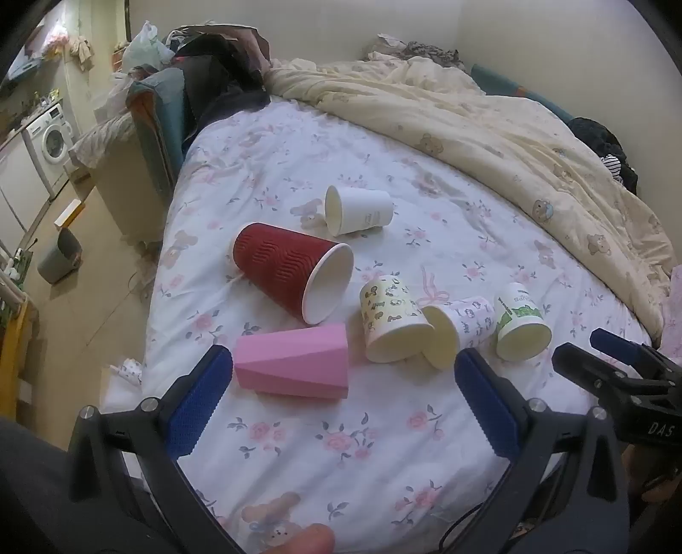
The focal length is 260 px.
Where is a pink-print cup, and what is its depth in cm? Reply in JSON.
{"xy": [460, 328], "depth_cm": 22.1}
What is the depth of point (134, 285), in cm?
79.5
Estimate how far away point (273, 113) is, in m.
0.620
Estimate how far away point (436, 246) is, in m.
0.374
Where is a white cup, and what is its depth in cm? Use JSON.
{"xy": [358, 211], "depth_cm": 32.8}
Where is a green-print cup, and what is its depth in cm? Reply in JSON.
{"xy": [518, 324], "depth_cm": 23.1}
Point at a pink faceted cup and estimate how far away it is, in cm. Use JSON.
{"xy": [294, 362], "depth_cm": 19.5}
